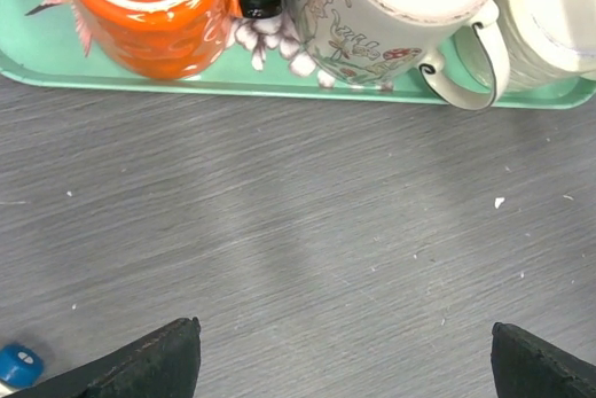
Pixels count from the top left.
- Splitting the image with a vertical line between the handle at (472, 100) and the cream mug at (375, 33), is the handle in the right or left part?
- Right
- Would a hand coming straight in from the left edge of the frame pass the cream mug's horizontal position before reaching the handle's?
- Yes
